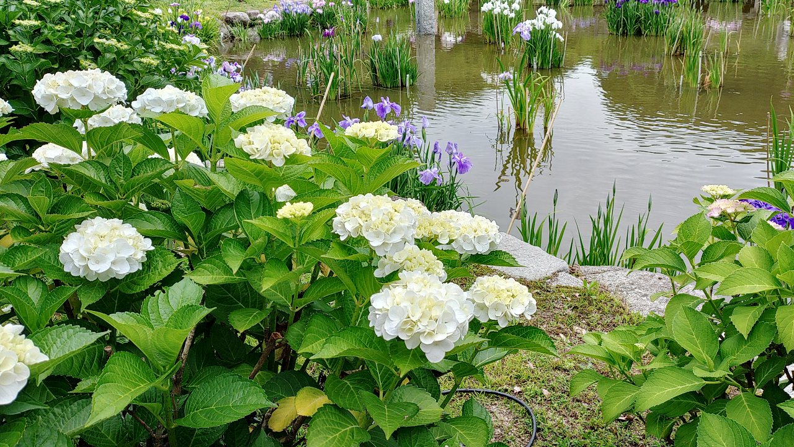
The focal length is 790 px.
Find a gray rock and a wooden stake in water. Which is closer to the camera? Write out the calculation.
Gray rock: at (530, 260), depth ≈ 369.3 cm
Wooden stake in water: at (533, 166), depth ≈ 449.1 cm
Compare the depths: 369.3 < 449.1
Closer to the camera: gray rock
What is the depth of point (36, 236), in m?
1.927
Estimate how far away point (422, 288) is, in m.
1.719
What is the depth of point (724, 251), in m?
2.280
